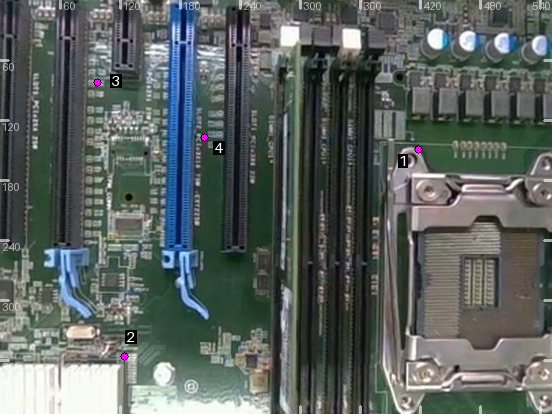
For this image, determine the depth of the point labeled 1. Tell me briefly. Roughly 214mm.
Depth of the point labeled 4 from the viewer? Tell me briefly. Roughly 208mm.
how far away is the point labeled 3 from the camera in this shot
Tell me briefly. Somewhere near 206mm.
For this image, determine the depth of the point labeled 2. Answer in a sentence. The point labeled 2 sits about 199mm away.
